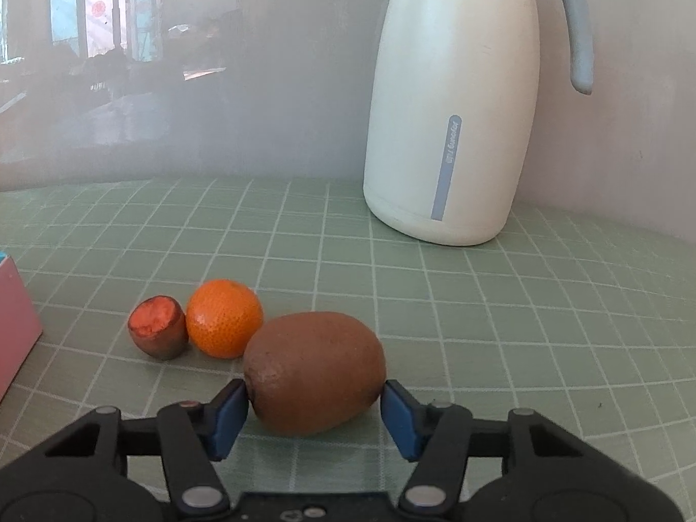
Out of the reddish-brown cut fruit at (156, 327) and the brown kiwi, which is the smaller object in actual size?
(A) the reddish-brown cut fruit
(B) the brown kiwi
(A)
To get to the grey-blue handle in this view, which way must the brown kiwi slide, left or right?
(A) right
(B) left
(A)
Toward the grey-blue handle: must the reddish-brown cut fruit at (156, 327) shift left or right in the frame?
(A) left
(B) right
(B)
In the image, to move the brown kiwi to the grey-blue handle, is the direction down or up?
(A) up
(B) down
(A)
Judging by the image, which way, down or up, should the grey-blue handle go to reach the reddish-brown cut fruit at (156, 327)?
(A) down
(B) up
(A)
